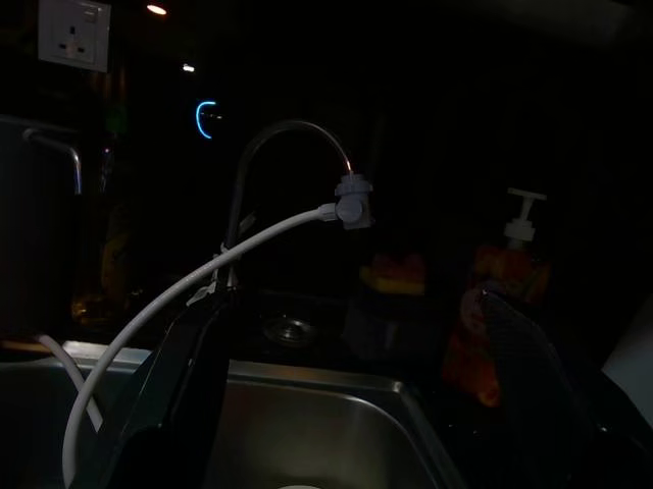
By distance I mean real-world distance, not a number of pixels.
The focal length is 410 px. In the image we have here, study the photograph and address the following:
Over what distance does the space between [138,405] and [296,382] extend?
0.490 meters

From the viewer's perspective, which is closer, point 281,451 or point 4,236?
point 4,236

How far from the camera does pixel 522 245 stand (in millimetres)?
496

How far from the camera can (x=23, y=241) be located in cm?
43.0

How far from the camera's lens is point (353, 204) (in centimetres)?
43.6

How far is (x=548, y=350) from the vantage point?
0.257 ft

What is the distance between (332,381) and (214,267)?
0.234 meters

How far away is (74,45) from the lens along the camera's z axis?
1.692ft

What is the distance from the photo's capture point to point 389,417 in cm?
51.2

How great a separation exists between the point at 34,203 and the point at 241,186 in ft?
0.716

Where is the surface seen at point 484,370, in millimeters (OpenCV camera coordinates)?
(190, 163, 497)

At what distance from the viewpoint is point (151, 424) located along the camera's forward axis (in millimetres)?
64

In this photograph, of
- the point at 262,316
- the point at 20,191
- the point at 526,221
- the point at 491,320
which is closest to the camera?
the point at 491,320

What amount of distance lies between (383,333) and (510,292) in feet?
0.585

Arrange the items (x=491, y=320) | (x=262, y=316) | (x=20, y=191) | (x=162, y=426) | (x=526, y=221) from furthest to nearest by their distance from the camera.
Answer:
(x=262, y=316) > (x=526, y=221) > (x=20, y=191) > (x=491, y=320) > (x=162, y=426)

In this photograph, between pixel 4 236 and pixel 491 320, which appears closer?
pixel 491 320

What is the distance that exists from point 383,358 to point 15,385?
44.1cm

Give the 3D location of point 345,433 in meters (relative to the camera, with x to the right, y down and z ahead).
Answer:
(0.023, 0.250, 0.519)

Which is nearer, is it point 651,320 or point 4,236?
point 4,236

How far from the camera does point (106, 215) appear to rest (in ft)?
1.605

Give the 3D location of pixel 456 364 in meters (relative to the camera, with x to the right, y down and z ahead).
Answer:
(0.166, 0.164, 0.526)

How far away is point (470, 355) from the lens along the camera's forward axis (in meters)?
0.510

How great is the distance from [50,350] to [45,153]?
0.758 ft
